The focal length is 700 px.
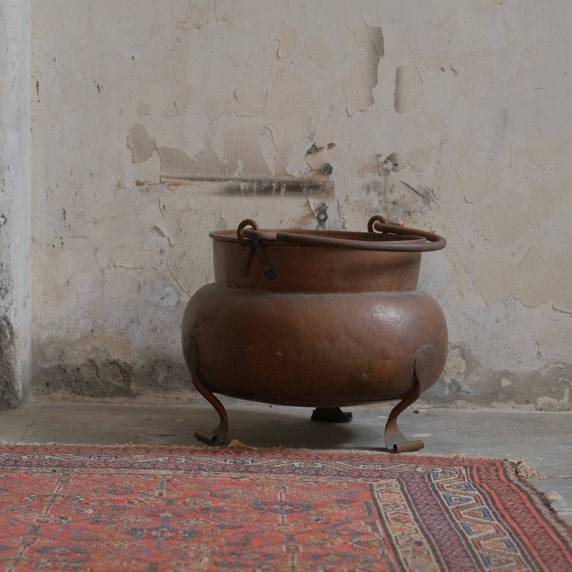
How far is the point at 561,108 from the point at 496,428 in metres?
1.57

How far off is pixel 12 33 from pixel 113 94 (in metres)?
0.50

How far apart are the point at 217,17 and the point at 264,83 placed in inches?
15.0

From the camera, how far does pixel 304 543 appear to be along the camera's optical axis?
1.88m

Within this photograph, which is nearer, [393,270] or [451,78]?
[393,270]

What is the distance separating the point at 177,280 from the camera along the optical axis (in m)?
3.46

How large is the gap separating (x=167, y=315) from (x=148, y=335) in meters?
0.14

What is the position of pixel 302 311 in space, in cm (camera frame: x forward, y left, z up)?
(256, -6, -9)

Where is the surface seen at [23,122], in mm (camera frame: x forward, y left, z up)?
(3299, 1237, 774)

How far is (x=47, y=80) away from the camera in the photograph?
11.1 feet

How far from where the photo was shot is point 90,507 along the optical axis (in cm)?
210

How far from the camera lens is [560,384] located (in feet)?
11.5

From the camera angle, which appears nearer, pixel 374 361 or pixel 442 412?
pixel 374 361

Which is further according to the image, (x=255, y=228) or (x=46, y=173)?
(x=46, y=173)

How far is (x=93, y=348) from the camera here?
11.4ft

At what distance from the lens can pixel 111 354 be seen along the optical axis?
349 centimetres

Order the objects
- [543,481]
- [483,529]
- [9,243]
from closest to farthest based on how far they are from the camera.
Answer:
[483,529] → [543,481] → [9,243]

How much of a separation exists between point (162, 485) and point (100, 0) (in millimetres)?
2317

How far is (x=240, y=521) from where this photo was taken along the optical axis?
79.7 inches

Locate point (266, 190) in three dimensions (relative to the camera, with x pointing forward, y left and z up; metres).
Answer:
(3.43, 0.09, 0.47)

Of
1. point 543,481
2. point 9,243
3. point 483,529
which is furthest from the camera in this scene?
point 9,243

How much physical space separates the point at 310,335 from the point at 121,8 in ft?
6.31

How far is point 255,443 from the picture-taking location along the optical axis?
9.46 feet
